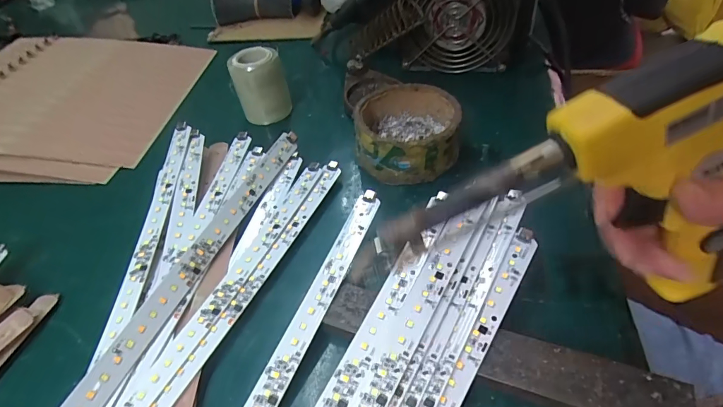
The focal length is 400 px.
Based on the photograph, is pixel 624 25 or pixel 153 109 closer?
pixel 153 109

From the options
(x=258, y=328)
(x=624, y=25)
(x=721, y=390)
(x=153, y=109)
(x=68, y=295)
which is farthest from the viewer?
(x=624, y=25)

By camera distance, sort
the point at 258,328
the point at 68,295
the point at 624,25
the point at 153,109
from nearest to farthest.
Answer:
the point at 258,328, the point at 68,295, the point at 153,109, the point at 624,25

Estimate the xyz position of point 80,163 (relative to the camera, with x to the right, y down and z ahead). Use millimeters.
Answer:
(-266, -38, 383)

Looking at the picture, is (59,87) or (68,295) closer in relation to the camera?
(68,295)

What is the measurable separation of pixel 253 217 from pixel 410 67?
0.249 metres

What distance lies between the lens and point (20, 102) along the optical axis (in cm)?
42.9

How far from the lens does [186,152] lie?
350 millimetres

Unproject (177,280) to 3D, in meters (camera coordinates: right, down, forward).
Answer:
(-0.121, 0.050, 0.265)

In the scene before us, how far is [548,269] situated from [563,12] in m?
0.803

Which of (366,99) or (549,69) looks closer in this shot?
(366,99)

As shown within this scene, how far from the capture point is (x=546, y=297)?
0.258 metres

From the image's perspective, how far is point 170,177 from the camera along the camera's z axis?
1.101ft

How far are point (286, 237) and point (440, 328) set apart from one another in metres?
0.131

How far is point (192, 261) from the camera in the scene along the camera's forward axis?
10.83 inches

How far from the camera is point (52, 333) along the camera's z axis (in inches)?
10.69

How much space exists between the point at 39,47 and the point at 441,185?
0.530m

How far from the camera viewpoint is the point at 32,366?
0.255 meters

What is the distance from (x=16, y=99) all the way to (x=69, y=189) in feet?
0.518

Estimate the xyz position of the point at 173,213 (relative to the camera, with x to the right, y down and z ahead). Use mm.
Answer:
(-146, 7, 314)

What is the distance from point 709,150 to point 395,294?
16.6 centimetres

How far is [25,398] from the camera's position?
0.791 ft

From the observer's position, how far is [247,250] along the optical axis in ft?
0.959
